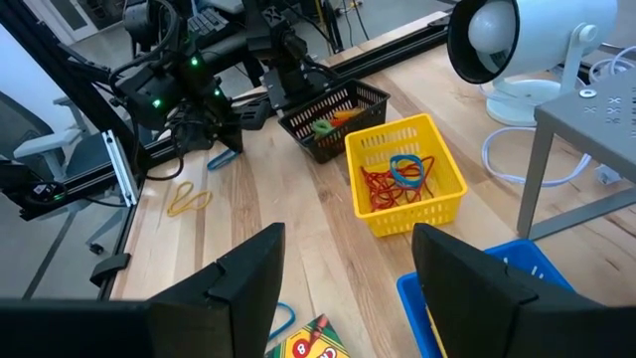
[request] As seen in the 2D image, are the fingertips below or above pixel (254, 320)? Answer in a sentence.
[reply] The fingertips appear above pixel (254, 320) in the 2D image.
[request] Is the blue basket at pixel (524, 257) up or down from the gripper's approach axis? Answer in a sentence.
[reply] It's down.
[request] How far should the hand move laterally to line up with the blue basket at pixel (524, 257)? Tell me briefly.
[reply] Looks like 15.6 centimetres right.
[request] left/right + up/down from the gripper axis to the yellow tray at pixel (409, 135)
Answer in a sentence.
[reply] Move the gripper 11.4 centimetres right and 4.2 centimetres down.
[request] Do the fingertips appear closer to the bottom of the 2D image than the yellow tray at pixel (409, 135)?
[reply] Yes.
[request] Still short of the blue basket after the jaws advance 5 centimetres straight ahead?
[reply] Yes.
